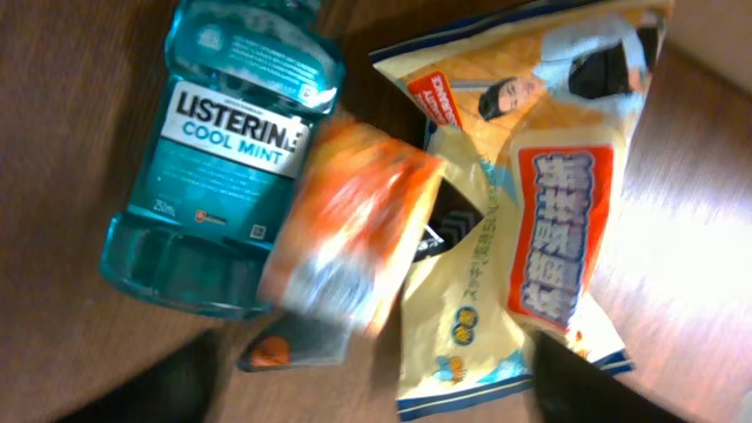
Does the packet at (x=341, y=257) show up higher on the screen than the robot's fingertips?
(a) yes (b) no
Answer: (a) yes
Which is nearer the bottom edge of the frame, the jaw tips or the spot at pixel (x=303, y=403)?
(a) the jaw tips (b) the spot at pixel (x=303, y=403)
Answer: (b) the spot at pixel (x=303, y=403)
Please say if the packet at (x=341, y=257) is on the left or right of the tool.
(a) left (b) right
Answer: (a) left
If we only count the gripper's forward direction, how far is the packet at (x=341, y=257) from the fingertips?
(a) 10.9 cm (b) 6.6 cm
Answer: (b) 6.6 cm
